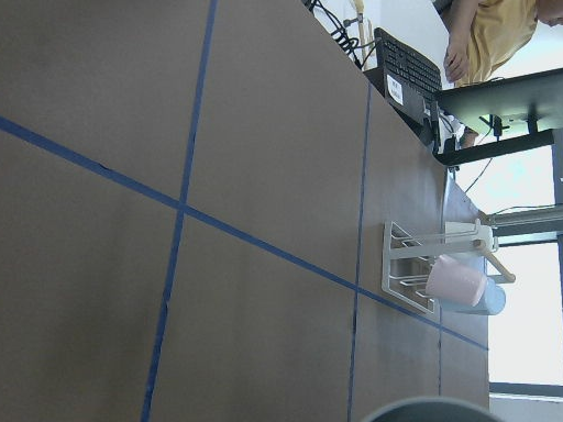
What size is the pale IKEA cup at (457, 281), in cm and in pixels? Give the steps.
True size: about 9.3 cm
Endpoints: (429, 272), (484, 290)
Apparent size = sqrt((484 - 429)^2 + (290 - 272)^2) = 58 px
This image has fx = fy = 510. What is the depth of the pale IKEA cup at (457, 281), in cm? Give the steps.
Distance = focal length * true size / apparent size = 510 * 9.3 / 58 = 81.8 cm
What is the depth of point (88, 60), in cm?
46.2
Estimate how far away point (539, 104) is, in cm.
120.1
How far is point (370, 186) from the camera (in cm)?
91.5
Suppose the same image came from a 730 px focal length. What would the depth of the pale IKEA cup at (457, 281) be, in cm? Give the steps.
Distance = focal length * true size / apparent size = 730 * 9.3 / 58 = 117.1 cm
